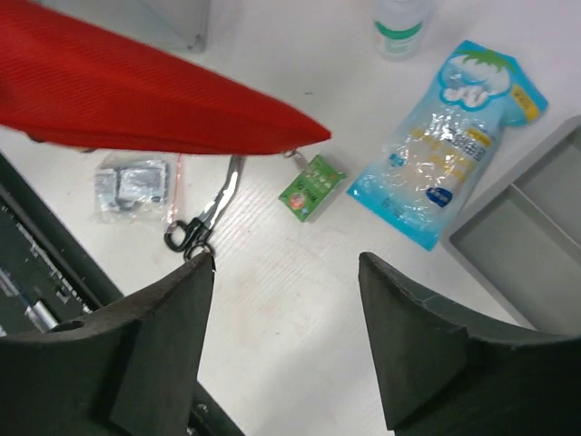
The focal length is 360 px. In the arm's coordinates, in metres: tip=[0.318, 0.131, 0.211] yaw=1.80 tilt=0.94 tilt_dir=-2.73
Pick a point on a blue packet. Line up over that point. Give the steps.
Blue packet: at (440, 150)
Spot straight below the gripper: (338, 241)
Gap right in the image ≈ 0.092 m
Gap up in the image ≈ 0.080 m
Image right, in the arm's axes = (cos(yaw), sin(yaw)) = (cos(1.80), sin(1.80)) = (-0.227, 0.974)
Image up, in the arm's axes = (-sin(yaw), cos(yaw)) = (-0.974, -0.227)
Move = gap right × image right + gap up × image up = 0.092 × (-0.227, 0.974) + 0.080 × (-0.974, -0.227) = (-0.099, 0.071) m
Goal = tip + move = (0.318, 0.131) + (-0.099, 0.071) = (0.219, 0.202) m
Distance to move = √((-0.099)² + 0.071²) = 0.122 m
Already lined up (within 0.02 m)? 0.122 ≥ 0.02, so no
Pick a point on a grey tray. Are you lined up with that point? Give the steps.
Grey tray: at (517, 242)
Spot straight below the gripper: (338, 241)
Gap right in the image ≈ 0.156 m
Gap up in the image ≈ 0.000 m
Image right, in the arm's axes = (cos(yaw), sin(yaw)) = (cos(1.80), sin(1.80)) = (-0.227, 0.974)
Image up, in the arm's axes = (-sin(yaw), cos(yaw)) = (-0.974, -0.227)
Move = gap right × image right + gap up × image up = 0.156 × (-0.227, 0.974) + 0.000 × (-0.974, -0.227) = (-0.035, 0.152) m
Goal = tip + move = (0.318, 0.131) + (-0.035, 0.152) = (0.283, 0.283) m
Distance to move = √((-0.035)² + 0.152²) = 0.156 m
Lined up (within 0.02 m)? 0.156 ≥ 0.02, so no
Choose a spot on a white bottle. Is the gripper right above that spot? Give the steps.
White bottle: at (398, 18)
Spot straight below the gripper: (338, 241)
Gap right in the image ≈ 0.055 m
Gap up in the image ≈ 0.173 m
Image right, in the arm's axes = (cos(yaw), sin(yaw)) = (cos(1.80), sin(1.80)) = (-0.227, 0.974)
Image up, in the arm's axes = (-sin(yaw), cos(yaw)) = (-0.974, -0.227)
Move = gap right × image right + gap up × image up = 0.055 × (-0.227, 0.974) + 0.173 × (-0.974, -0.227) = (-0.181, 0.014) m
Goal = tip + move = (0.318, 0.131) + (-0.181, 0.014) = (0.137, 0.145) m
Distance to move = √((-0.181)² + 0.014²) = 0.182 m
Lined up (within 0.02 m)? 0.182 ≥ 0.02, so no
